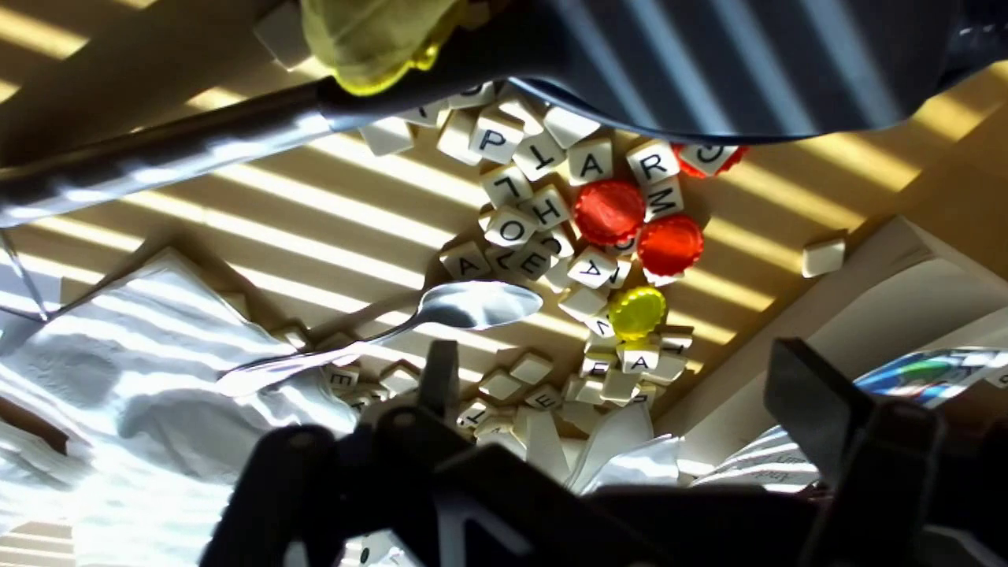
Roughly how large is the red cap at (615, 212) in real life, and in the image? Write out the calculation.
Actual size ≈ 3.1 cm
Edge pixels: (573, 212), (644, 212)
Apparent size = 644 − 573 = 71 px
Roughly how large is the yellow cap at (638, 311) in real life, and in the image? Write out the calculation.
Actual size ≈ 3.0 cm
Edge pixels: (612, 325), (665, 299)
Apparent size = √((665 − 612)² + (325 − 299)²) = 59 px
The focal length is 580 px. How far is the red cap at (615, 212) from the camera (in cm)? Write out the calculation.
Depth = focal length × actual size / apparent size = 580 × 3.1 / 71 = 25.3 cm
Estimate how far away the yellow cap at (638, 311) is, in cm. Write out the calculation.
Depth = focal length × actual size / apparent size = 580 × 3.0 / 59 = 29.5 cm
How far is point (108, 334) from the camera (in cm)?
29.5
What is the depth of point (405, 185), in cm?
25.2
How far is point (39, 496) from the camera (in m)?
0.357
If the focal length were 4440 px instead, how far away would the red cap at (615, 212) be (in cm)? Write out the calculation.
Depth = focal length × actual size / apparent size = 4440 × 3.1 / 71 = 193.9 cm
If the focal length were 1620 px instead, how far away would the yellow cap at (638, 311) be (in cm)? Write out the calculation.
Depth = focal length × actual size / apparent size = 1620 × 3.0 / 59 = 82.4 cm
